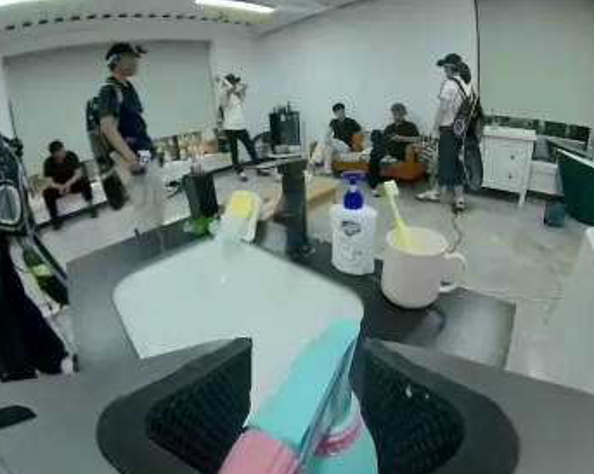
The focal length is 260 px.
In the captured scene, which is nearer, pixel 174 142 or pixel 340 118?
pixel 340 118

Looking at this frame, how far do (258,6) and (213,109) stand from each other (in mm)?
2160

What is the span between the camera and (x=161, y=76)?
3579 millimetres

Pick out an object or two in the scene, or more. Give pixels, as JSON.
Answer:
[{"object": "bottle", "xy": [329, 467]}]

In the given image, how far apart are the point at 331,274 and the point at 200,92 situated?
4841mm

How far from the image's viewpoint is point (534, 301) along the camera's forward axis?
46.55 inches

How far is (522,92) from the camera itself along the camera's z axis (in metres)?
2.268

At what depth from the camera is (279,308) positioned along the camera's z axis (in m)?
0.385

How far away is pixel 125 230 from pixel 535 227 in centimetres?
416.2

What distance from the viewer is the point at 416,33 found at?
8.893ft

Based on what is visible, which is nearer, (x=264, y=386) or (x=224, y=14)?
(x=264, y=386)

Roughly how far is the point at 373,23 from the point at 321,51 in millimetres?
964

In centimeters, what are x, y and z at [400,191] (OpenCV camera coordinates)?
(123.9, -53.6, 294.8)

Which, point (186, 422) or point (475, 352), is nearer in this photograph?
point (186, 422)

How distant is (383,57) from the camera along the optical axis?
10.217ft

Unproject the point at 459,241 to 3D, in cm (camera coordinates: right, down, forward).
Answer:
(127.8, 5.1, 186.3)

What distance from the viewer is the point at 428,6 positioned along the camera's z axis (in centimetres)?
244.6

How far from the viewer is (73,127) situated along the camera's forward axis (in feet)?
9.845
